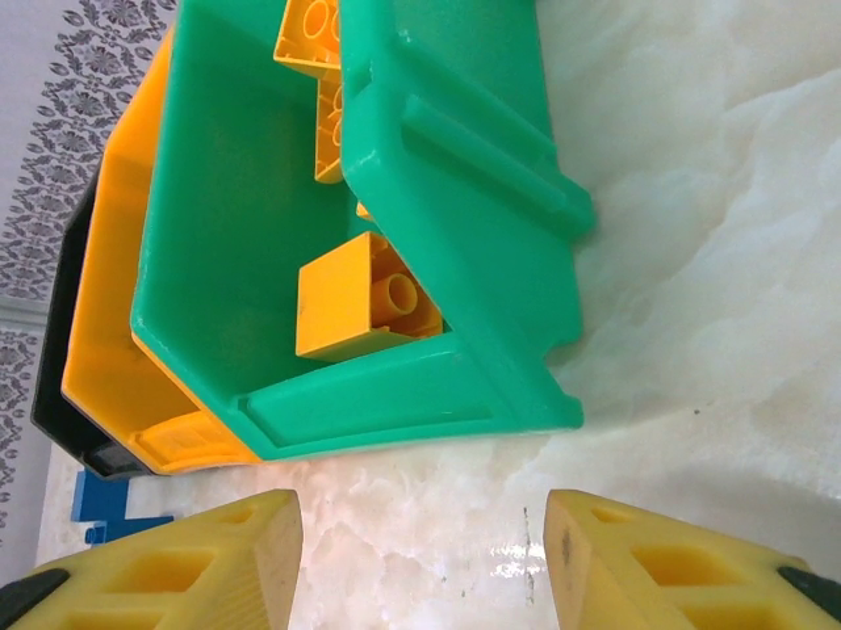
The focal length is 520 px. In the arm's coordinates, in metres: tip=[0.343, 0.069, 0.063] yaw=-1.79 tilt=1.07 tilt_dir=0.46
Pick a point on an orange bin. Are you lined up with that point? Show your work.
Orange bin: pixel (112, 381)
Where the gripper would land if lowered straight down: (585, 506)
Error right in the picture ~ -0.214 m
Error up in the picture ~ 0.053 m
Picture right, in the arm's axes = (cos(yaw), sin(yaw)) = (cos(-1.79), sin(-1.79)) = (-0.217, -0.976)
Picture up, in the arm's axes = (-sin(yaw), cos(yaw)) = (0.976, -0.217)
Move = error right * picture right + error up * picture up = -0.214 * (-0.217, -0.976) + 0.053 * (0.976, -0.217) = (0.098, 0.197) m
New position = tip + move = (0.343, 0.069) + (0.098, 0.197) = (0.441, 0.266) m
Length of the move = sqrt(0.098**2 + 0.197**2) = 0.220 m
Lined up (within 0.02 m)? 0.220 >= 0.02, so no
